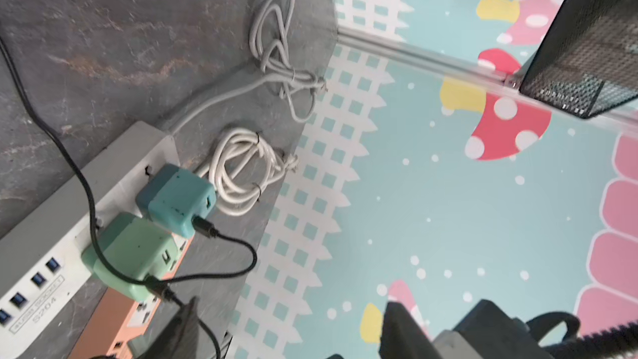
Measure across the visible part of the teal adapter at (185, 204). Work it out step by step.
Physical size ≈ 5.2 cm
Edges: (147, 183), (207, 216)
Size in the image = sqrt((207 - 147)^2 + (216 - 183)^2) = 68 px
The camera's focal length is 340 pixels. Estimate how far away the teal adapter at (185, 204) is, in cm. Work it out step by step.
Distance from the camera = focal length * physical size / size in the image = 340 * 5.2 / 68 = 26.0 cm
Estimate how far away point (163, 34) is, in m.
0.270
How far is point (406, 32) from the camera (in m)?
0.770
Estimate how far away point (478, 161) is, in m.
0.750
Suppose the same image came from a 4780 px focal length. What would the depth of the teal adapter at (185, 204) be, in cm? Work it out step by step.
Distance from the camera = focal length * physical size / size in the image = 4780 * 5.2 / 68 = 365.5 cm
